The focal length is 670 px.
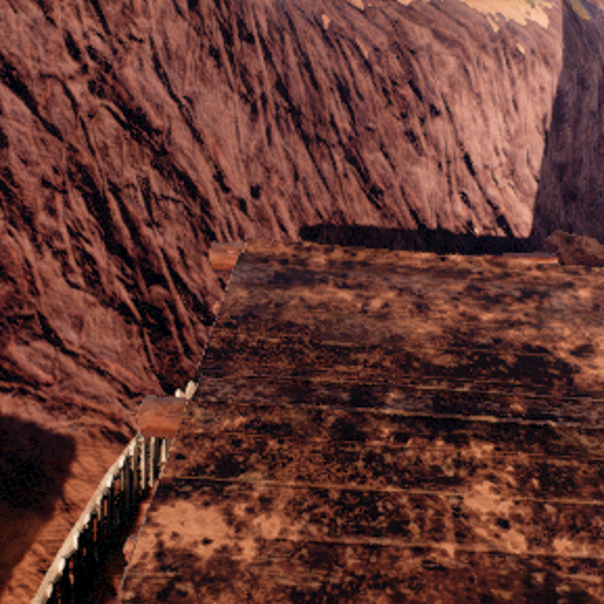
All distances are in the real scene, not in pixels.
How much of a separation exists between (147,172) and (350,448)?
24.1 ft

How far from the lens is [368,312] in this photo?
437 centimetres

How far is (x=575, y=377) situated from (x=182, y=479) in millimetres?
2335

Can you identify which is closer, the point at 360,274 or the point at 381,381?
the point at 381,381

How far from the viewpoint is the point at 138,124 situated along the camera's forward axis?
9.77m

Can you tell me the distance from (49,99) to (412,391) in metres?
7.33

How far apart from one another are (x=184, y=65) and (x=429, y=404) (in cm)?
802

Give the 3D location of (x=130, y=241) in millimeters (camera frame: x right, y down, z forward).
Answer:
(-2261, -754, 9500)

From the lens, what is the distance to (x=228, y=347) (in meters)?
3.95

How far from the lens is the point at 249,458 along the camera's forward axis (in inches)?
124

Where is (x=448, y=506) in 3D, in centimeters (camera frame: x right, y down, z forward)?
(67, 93, 289)

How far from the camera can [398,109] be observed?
42.6ft

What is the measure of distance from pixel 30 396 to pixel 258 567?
6.54 m

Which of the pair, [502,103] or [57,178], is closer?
[57,178]

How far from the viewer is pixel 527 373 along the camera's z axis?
12.6 feet

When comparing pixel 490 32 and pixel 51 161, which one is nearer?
pixel 51 161

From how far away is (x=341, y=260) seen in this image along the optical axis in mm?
5052

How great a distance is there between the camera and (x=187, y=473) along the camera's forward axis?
120 inches

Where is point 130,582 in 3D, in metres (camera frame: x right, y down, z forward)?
(-0.65, 1.08, 2.53)

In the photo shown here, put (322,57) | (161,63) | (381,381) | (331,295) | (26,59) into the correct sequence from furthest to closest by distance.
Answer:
(322,57), (161,63), (26,59), (331,295), (381,381)

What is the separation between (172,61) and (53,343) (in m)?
4.31

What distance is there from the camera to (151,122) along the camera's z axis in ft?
32.4

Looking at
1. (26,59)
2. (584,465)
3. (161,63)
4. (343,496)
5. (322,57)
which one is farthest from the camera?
(322,57)
